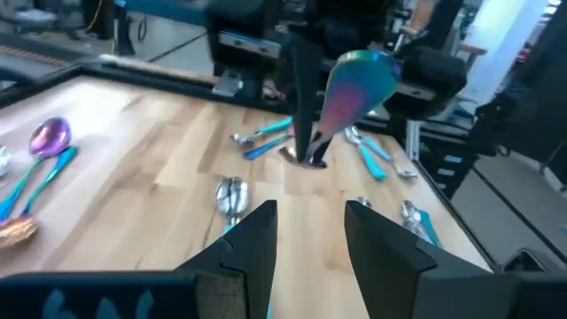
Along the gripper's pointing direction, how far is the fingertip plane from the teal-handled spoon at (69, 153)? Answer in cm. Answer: The teal-handled spoon at (69, 153) is 26.6 centimetres ahead.
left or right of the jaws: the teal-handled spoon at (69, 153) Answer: Left, as far as I can tell.
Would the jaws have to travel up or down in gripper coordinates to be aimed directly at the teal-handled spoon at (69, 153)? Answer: The gripper should go down.
